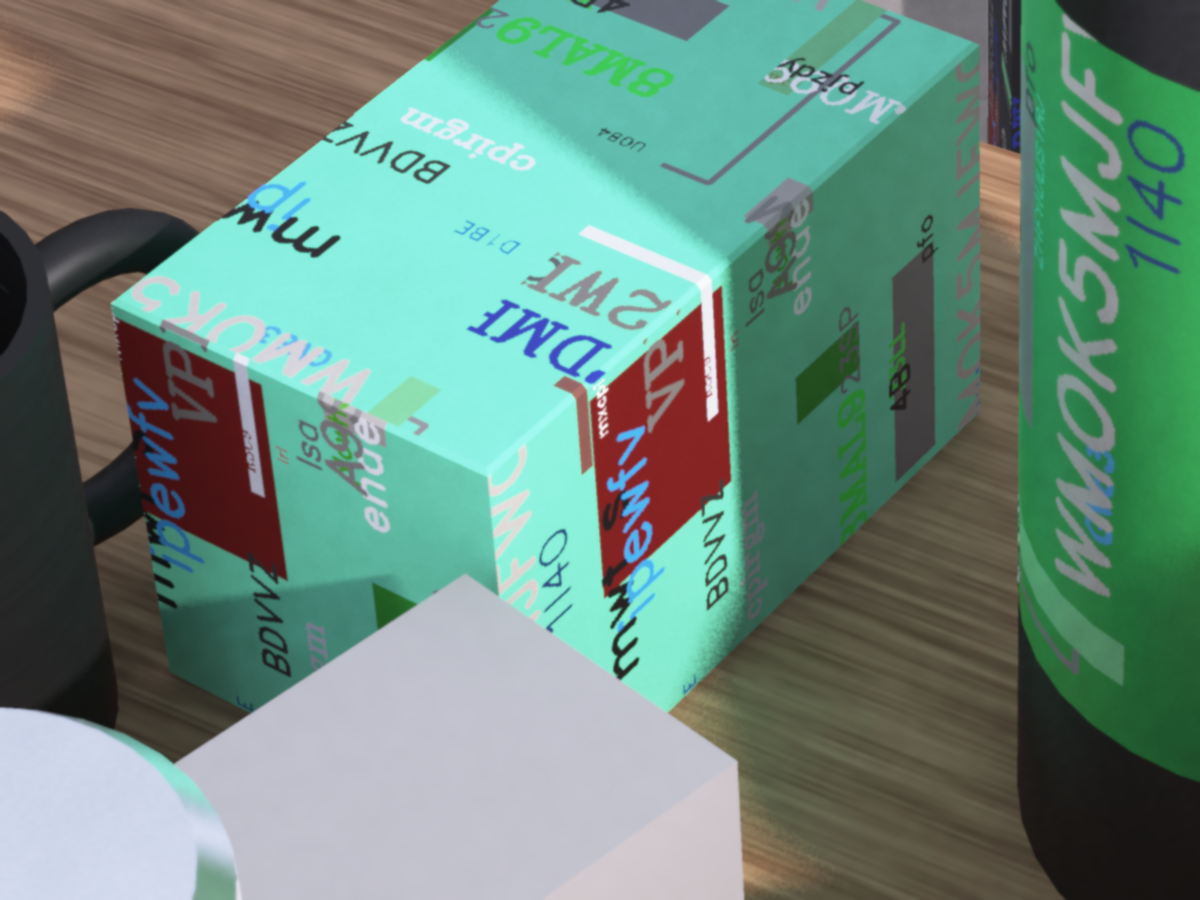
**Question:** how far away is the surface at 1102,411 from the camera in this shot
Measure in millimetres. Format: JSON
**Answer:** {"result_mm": 587}

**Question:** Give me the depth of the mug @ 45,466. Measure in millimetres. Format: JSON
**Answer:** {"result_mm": 648}

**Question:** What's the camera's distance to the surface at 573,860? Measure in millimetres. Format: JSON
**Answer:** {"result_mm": 585}

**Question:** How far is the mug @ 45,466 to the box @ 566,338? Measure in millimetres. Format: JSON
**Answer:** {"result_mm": 78}

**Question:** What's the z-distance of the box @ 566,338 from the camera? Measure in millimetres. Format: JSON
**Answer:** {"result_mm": 641}

